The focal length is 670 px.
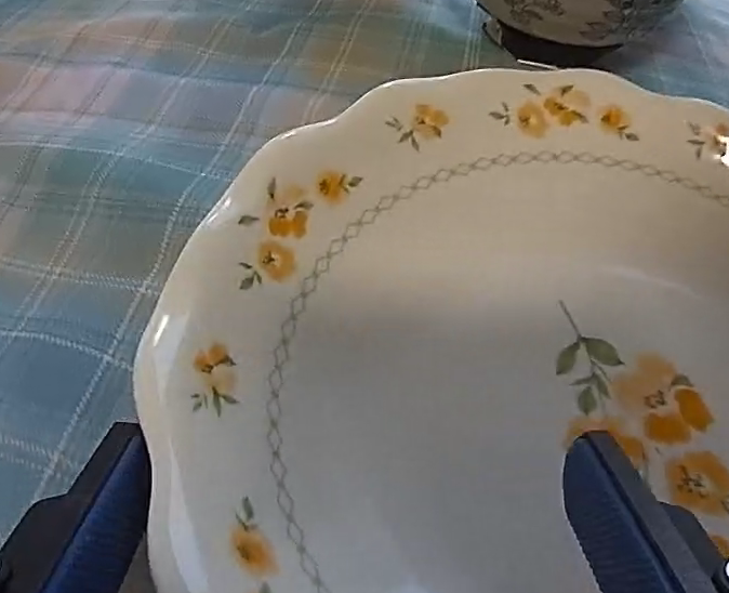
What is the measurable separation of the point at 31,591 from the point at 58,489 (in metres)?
0.071

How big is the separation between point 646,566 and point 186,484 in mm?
72

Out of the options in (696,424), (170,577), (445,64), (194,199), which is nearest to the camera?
(170,577)

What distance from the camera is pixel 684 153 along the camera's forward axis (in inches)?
7.33

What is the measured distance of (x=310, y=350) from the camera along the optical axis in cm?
14.6

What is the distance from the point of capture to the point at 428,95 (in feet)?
0.595

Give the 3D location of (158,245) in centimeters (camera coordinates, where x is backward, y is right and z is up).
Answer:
(-18.4, -5.9, 1.4)

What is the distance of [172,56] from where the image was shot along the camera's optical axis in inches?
9.90

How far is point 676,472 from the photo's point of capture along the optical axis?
139 mm

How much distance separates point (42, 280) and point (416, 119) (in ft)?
0.376

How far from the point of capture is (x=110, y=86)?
0.237 m

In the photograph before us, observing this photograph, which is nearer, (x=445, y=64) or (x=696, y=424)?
(x=696, y=424)

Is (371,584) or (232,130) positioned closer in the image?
(371,584)

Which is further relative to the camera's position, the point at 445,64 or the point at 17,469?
the point at 445,64

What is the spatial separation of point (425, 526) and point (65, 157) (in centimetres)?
16.7

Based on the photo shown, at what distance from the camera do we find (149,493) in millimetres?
106

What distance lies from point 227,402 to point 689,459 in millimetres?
106

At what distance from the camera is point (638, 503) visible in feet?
0.294

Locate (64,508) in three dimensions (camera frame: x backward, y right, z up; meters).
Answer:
(-0.086, -0.043, -0.031)

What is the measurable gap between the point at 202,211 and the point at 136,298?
36mm

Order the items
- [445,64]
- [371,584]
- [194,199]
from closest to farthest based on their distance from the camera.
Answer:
1. [371,584]
2. [194,199]
3. [445,64]

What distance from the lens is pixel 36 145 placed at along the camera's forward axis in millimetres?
211

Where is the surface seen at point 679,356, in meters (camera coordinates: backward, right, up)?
(-0.160, 0.082, -0.017)
